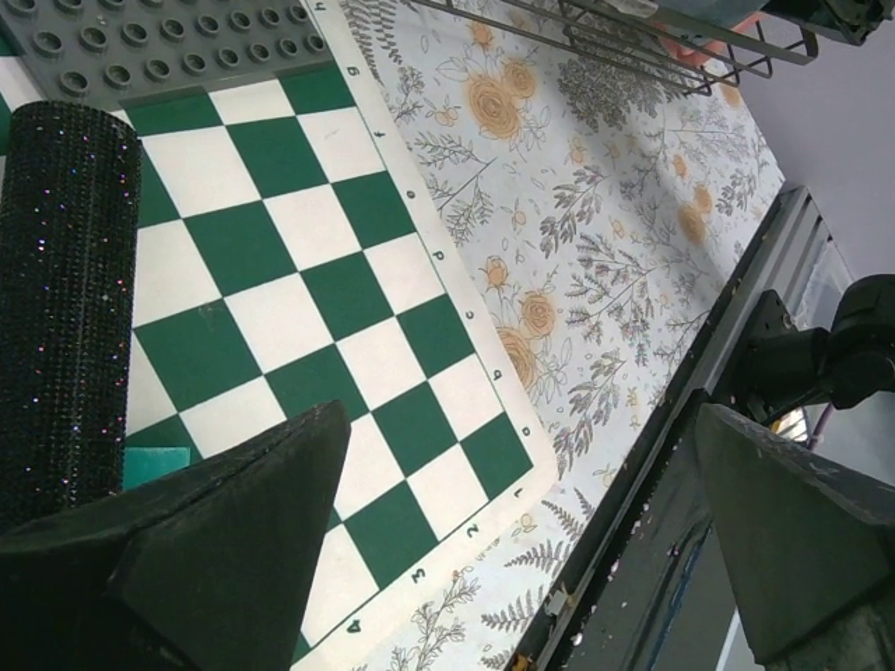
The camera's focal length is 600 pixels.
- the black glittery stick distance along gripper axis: 4.7 cm
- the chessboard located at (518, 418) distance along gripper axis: 10.8 cm
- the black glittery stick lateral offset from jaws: Left by 14.6 cm
